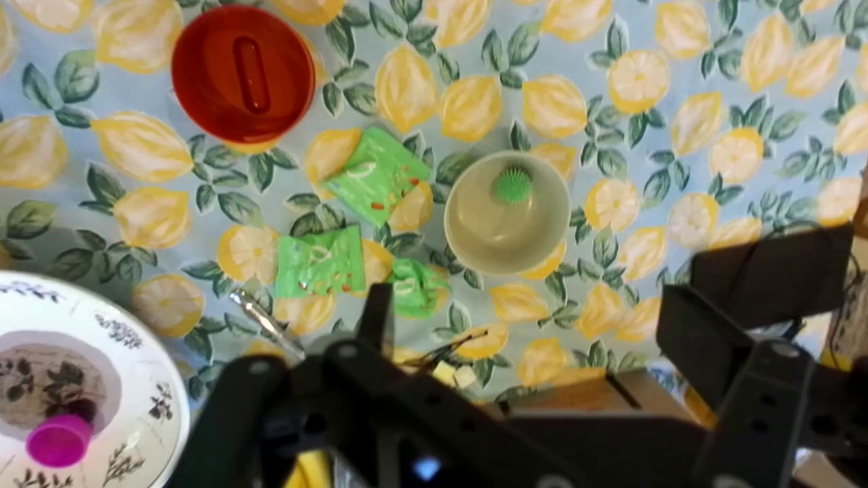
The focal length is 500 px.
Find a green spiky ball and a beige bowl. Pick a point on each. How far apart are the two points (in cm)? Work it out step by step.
Green spiky ball: pixel (513, 180), depth ≈ 56.6 cm
Beige bowl: pixel (504, 236), depth ≈ 61.1 cm
Difference across the image ≈ 6.3 cm
Depth difference = 61.1 - 56.6 = 4.5 cm
Straight-line distance = √(difference across the image² + depth difference²) = √(6.3² + 4.5²) = 7.7 cm
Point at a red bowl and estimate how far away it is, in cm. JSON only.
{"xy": [242, 63], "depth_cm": 49.2}
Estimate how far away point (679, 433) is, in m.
0.092
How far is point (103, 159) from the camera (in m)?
0.505
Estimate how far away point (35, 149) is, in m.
0.491
